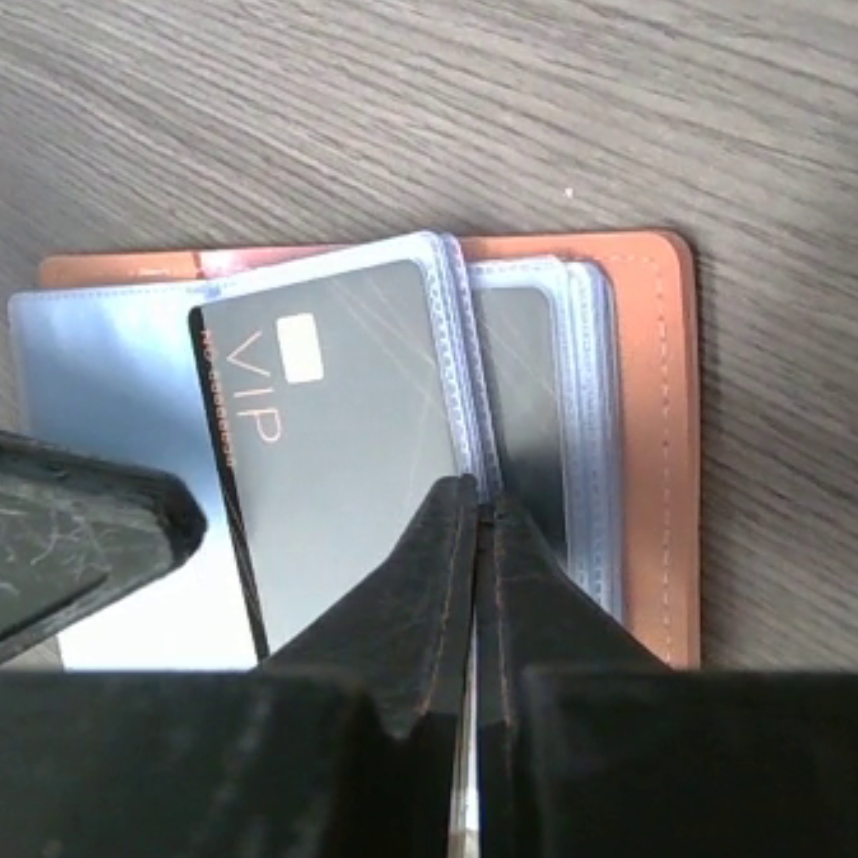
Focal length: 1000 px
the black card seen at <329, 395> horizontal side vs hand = Left.
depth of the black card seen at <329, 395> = 6 inches.
